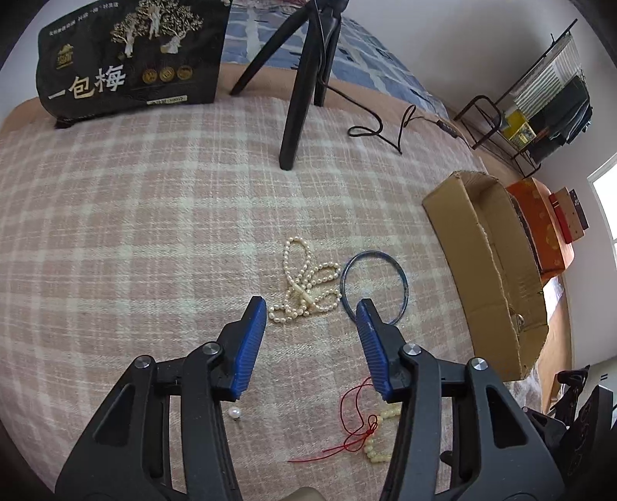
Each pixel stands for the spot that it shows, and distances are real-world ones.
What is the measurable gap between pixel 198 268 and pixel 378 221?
6.69 inches

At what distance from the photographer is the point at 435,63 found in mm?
1182

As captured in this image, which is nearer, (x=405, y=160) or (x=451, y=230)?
(x=451, y=230)

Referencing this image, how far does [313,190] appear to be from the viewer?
8.59 inches

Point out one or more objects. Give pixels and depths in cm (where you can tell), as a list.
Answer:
- cream pearl necklace [305,285]
- black bag [127,58]
- dark bangle [372,253]
- black tripod [297,116]: 19.7 cm

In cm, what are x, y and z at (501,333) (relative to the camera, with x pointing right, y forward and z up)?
(20.2, 17.4, -9.5)

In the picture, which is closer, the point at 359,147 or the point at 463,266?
the point at 463,266

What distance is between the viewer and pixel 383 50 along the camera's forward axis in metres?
0.672

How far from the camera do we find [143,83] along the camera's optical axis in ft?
0.523

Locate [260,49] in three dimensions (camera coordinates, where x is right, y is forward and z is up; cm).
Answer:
(-9.7, 35.0, 38.7)

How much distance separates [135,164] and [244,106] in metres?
0.140

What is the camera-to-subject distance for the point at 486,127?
5.526ft

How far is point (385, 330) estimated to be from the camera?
8.5 cm

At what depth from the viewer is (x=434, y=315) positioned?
21.0cm

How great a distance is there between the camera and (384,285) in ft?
0.665

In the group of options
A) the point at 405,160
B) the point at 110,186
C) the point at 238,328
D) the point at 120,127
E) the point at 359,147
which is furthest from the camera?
the point at 405,160

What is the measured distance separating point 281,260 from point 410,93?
0.581 metres

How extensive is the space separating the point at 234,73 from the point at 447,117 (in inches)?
22.74
